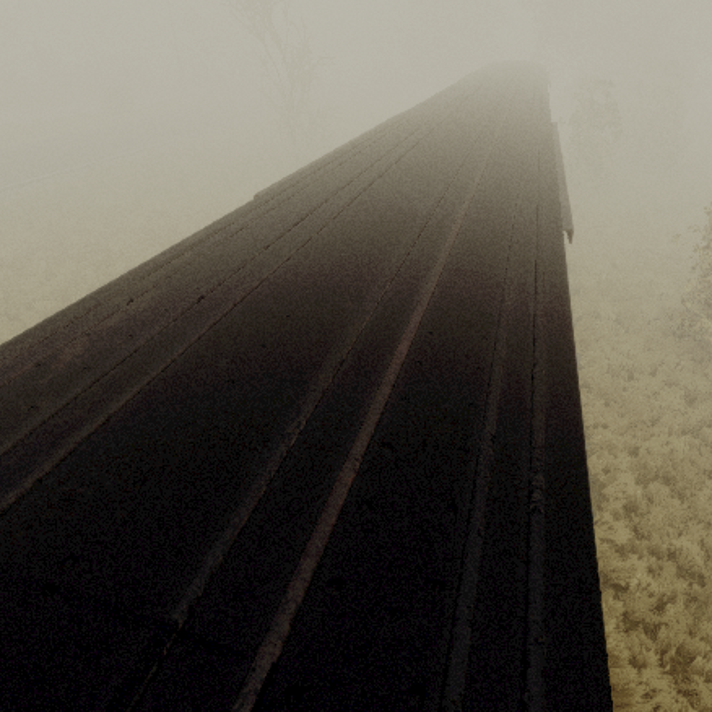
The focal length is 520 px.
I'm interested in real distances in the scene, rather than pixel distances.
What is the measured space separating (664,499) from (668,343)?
493 centimetres

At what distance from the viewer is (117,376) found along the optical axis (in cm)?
278

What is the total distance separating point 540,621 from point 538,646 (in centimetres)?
8

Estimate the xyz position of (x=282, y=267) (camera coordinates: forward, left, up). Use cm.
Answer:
(382, 53, 67)

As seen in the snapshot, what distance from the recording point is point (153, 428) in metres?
2.39

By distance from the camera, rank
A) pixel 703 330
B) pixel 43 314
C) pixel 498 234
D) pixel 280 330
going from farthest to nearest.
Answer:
pixel 43 314
pixel 703 330
pixel 498 234
pixel 280 330

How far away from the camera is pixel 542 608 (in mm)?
1863

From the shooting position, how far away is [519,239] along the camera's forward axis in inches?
185

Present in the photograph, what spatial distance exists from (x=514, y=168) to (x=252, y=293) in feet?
16.4

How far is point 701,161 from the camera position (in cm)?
2962

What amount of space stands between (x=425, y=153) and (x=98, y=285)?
1231cm

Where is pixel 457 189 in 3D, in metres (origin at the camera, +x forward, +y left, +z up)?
(5.65, -1.16, 1.90)

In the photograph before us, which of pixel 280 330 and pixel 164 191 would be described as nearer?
pixel 280 330

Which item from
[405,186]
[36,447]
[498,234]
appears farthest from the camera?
[405,186]

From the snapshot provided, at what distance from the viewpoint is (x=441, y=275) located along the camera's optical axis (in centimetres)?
383

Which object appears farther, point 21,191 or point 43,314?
point 21,191

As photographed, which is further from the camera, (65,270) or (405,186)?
(65,270)

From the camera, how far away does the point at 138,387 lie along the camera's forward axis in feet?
8.59

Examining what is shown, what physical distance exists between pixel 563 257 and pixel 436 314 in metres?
1.89

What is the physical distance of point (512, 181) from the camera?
20.7 feet
